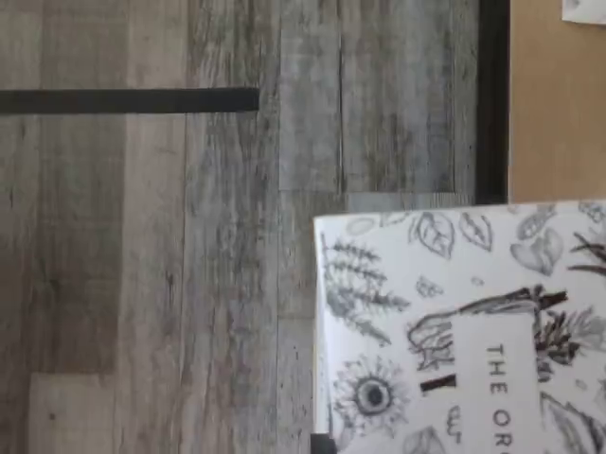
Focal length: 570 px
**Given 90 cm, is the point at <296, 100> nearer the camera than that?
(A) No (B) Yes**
(B)

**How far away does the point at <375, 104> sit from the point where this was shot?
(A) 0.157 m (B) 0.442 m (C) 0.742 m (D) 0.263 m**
(B)

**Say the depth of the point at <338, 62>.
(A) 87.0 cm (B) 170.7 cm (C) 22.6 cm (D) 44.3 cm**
(D)

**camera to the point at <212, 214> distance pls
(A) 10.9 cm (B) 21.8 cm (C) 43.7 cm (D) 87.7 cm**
(C)

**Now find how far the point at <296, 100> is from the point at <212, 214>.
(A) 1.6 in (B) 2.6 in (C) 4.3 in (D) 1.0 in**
(C)

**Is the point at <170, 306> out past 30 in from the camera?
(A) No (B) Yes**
(A)

